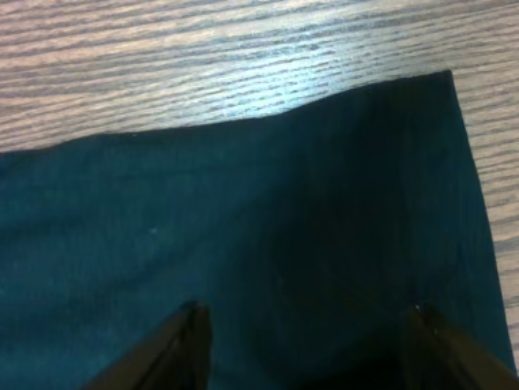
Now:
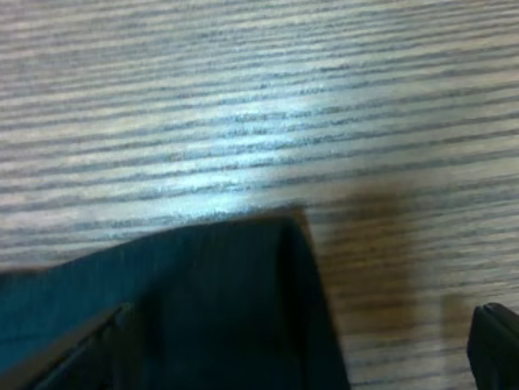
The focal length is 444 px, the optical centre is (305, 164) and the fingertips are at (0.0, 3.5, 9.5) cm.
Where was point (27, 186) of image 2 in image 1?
[176, 15]
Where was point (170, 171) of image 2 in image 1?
out of view
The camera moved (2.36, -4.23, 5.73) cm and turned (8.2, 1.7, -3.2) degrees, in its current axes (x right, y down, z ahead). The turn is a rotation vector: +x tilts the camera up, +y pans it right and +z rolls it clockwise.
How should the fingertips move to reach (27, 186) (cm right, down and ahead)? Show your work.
Same point in image 1: (176, 15)
Lens distortion: small
With the camera's turn undone = (176, 15) rotated by (-8.2, -1.7, 3.2) degrees = (173, 75)
Parallax in x = 173 − 27 = 146 px
Pixels from centre = 173 − 305 = -132 px
Depth = (focal length × move right − pixels from centre × move ahead) ÷ parallax = (444 × 2.36 − (-132) × 5.73) ÷ 146 = (1047.84 − (-756.36)) ÷ 146 = 1804.2 ÷ 146 = 12.4 cm
Right of the camera = (x − centre x) × depth ÷ focal length = (27 − 305) × 12.4 ÷ 444 = -7.8 cm
Down from the camera = (y − centre y) × depth ÷ focal length = (186 − 164) × 12.4 ÷ 444 = 0.6 cm
Offset = (right, down, depth) − fingertips = (-7.8, 0.6, 12.4) − (0.0, 3.5, 9.5) = (-7.8, -2.9, 2.9) cm
Between the fingers? no
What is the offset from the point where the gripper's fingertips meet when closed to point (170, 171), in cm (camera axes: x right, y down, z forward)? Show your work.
Same point in image 1: out of view, so can't triangulate
Depth ≈ 12.2 cm
Right of the camera = (x − centre x) × depth ÷ focal length = (170 − 305) × 12.2 ÷ 444 = -3.7 cm
Down from the camera = (y − centre y) × depth ÷ focal length = (171 − 164) × 12.2 ÷ 444 = 0.2 cm
Offset = (right, down, depth) − fingertips = (-3.7, 0.2, 12.2) − (0.0, 3.5, 9.5) = (-3.7, -3.3, 2.7) cm
Between the fingers? no
